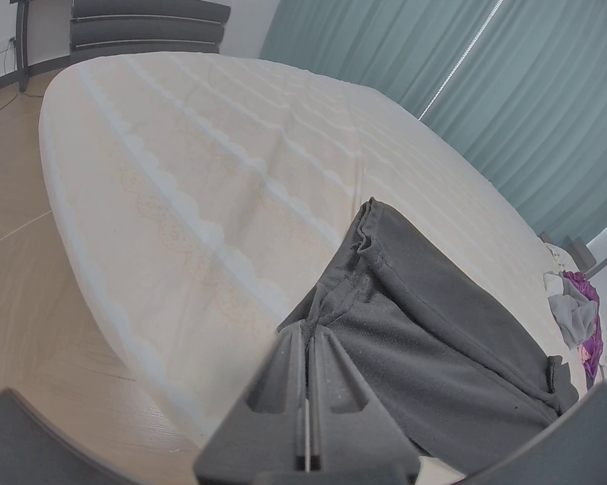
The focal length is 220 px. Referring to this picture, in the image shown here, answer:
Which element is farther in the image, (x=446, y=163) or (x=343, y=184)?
(x=446, y=163)

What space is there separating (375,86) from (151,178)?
1752 mm

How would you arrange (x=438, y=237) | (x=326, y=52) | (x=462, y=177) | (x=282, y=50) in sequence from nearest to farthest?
(x=438, y=237)
(x=462, y=177)
(x=326, y=52)
(x=282, y=50)

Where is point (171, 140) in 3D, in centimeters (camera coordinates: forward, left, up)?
(16.4, 12.1, 9.0)

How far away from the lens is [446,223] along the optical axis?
11.95 inches

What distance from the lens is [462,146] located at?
1187 millimetres

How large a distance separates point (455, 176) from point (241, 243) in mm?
663

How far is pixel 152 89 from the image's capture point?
19.6 cm

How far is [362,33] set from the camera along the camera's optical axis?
1145 millimetres

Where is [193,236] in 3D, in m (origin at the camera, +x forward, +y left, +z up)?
(0.129, 0.071, 0.003)

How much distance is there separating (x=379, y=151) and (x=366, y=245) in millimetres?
260

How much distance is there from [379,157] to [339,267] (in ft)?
0.870

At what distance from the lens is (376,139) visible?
39.8 cm

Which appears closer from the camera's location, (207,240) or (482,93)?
(207,240)

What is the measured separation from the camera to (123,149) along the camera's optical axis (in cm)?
13.7

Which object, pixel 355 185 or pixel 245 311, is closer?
pixel 245 311

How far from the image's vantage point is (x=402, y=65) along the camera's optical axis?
1134mm

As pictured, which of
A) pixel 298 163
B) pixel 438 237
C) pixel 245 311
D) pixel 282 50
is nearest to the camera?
pixel 245 311

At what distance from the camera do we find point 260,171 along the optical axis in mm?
187

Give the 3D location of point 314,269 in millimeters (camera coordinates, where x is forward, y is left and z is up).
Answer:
(153, -8, -19)

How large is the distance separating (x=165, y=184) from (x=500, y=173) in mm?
1824

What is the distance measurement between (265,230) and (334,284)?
62 mm

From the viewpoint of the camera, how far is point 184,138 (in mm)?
172
